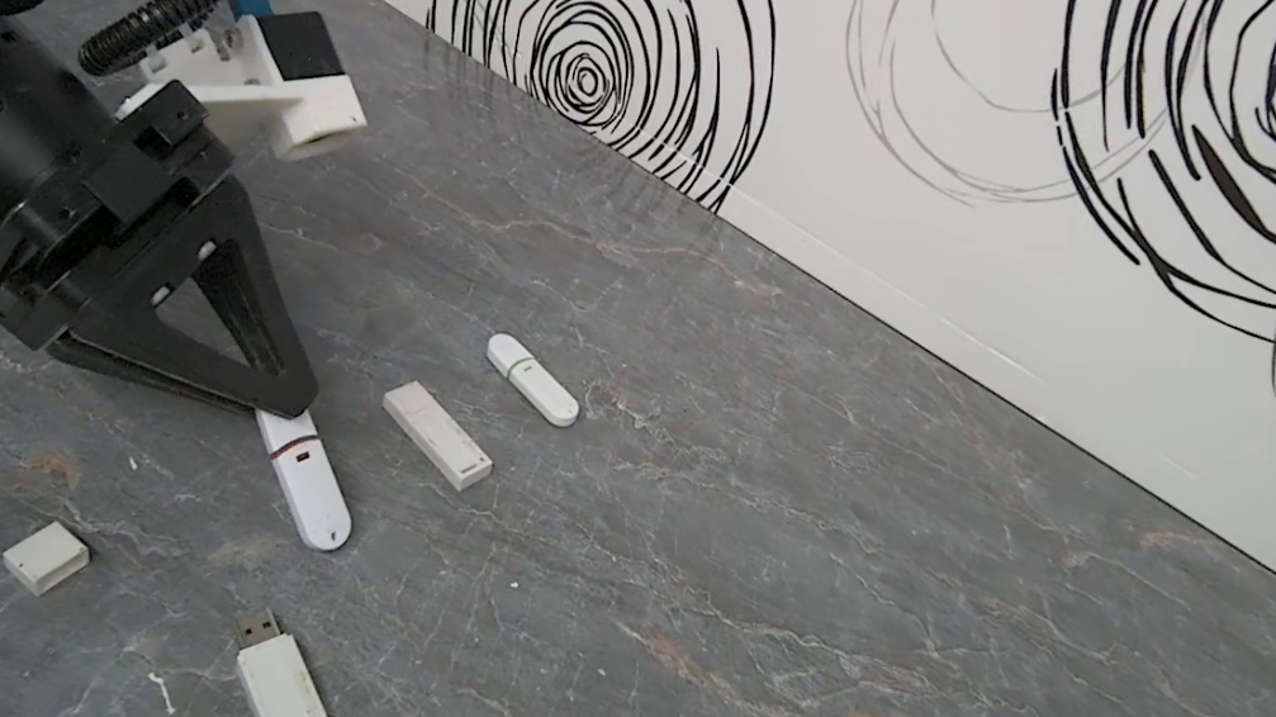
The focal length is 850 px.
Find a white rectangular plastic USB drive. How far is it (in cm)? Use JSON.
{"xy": [435, 432], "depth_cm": 37.2}
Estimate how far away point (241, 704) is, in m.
0.272
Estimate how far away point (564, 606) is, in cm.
33.7
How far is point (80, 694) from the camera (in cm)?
25.9
